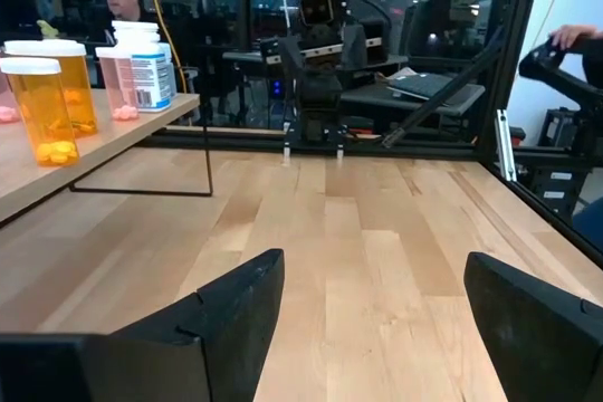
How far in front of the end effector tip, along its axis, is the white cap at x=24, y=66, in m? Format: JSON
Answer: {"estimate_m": 0.13}
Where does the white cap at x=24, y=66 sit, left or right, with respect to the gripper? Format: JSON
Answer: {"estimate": "left"}
